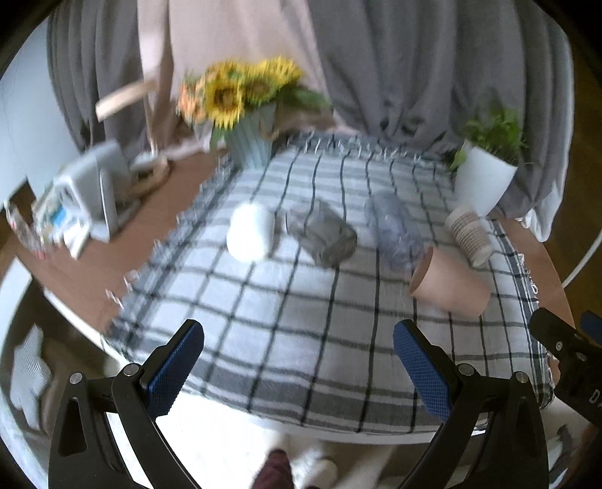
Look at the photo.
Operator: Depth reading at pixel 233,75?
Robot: about 0.318 m
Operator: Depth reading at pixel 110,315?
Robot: about 0.272 m
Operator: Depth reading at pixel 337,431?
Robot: about 0.190 m
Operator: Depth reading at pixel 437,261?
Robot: about 0.240 m
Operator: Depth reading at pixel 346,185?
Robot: about 0.470 m
